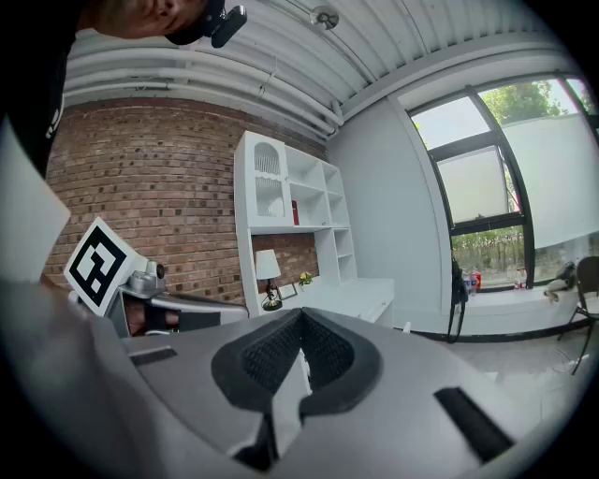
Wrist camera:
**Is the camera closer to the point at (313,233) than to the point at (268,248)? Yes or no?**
No.

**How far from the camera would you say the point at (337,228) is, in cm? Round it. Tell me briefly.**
About 128 cm from the camera.

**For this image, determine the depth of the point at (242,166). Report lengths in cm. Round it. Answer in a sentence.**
That's 80 cm.

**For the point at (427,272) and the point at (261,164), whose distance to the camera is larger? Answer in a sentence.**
The point at (427,272) sits farther back.

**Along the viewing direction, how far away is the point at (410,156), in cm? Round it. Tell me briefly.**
Roughly 114 cm.

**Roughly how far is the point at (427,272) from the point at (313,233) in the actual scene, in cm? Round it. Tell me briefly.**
Best guess: 123 cm.

